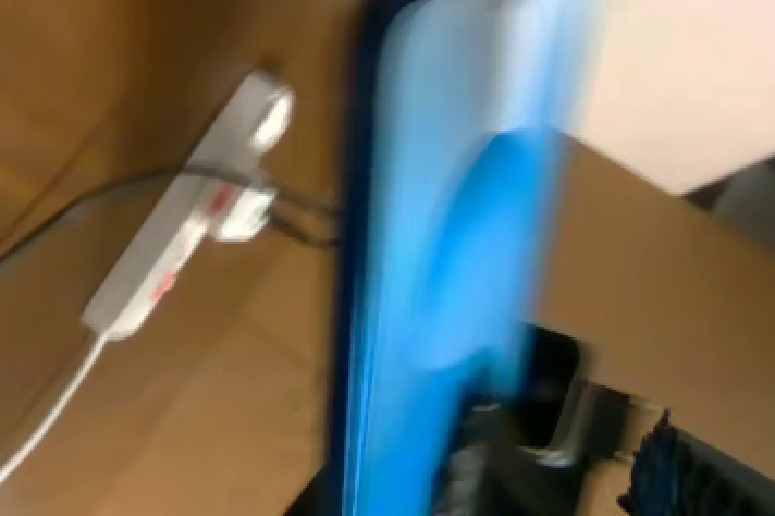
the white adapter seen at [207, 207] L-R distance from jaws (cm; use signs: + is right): -5.7
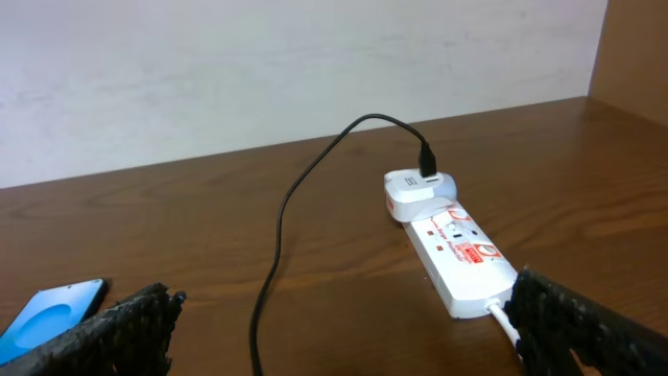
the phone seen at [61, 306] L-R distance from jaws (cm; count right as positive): -26.4
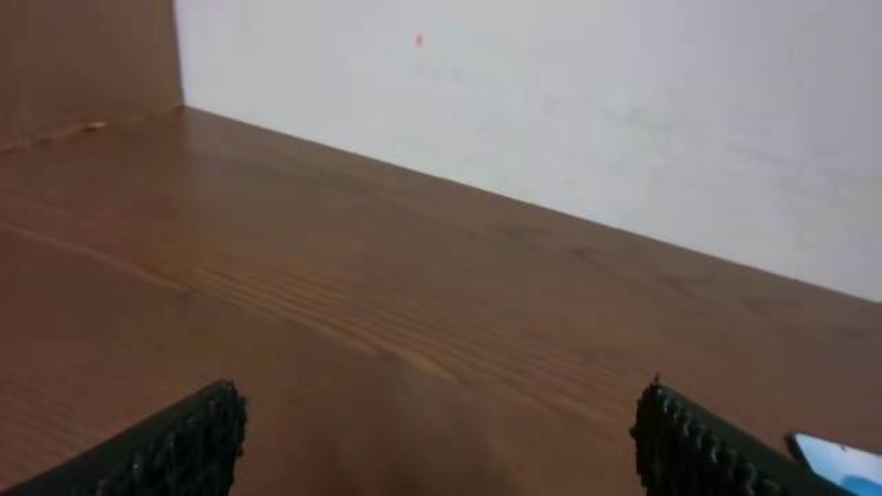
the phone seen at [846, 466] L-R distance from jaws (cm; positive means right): 28.5
